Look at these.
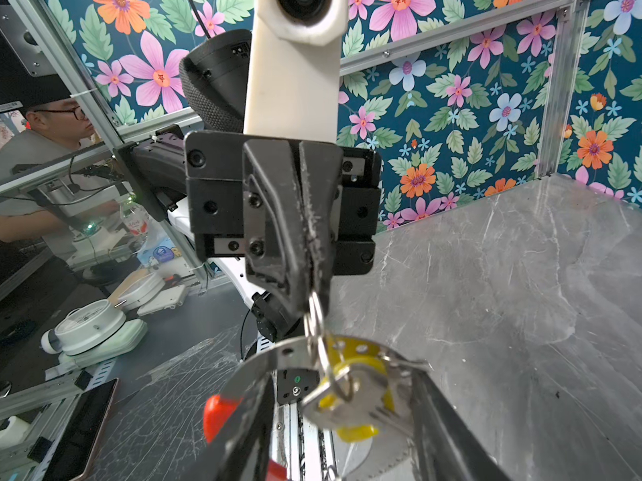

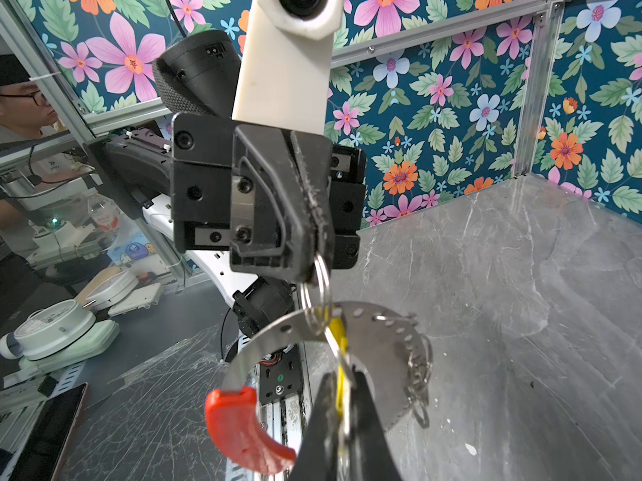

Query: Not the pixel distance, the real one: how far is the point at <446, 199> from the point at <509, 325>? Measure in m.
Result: Around 0.467 m
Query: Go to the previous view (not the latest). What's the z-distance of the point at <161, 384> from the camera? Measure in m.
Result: Around 0.557 m
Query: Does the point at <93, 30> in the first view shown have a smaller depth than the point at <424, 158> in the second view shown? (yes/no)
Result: Yes
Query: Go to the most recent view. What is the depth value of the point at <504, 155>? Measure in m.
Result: Around 0.766 m
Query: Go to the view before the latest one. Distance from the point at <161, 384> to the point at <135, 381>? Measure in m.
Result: Around 0.072 m
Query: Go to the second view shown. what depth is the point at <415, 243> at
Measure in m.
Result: Around 0.633 m
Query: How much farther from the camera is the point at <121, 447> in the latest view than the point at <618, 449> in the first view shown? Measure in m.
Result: 0.173 m
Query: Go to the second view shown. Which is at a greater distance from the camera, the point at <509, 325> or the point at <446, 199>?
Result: The point at <446, 199>
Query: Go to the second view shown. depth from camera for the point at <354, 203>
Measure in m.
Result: Around 0.165 m
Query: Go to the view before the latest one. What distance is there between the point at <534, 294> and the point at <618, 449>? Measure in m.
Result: Around 0.217 m
